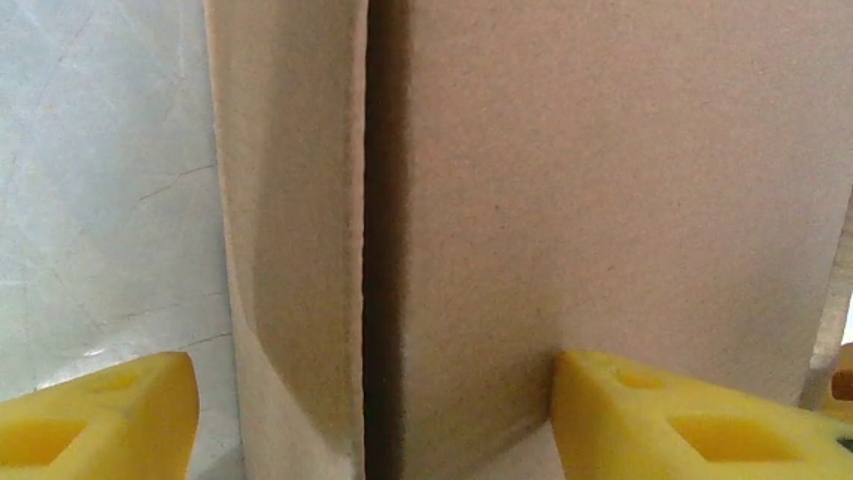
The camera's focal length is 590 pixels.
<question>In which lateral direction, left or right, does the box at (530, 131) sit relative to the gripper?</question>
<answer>Confirmed: right.</answer>
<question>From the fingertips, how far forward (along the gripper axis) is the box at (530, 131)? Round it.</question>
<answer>1 cm from the fingertips.</answer>
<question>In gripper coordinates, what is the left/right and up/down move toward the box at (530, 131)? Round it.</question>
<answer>The gripper should go 2 cm to the right and 4 cm up.</answer>
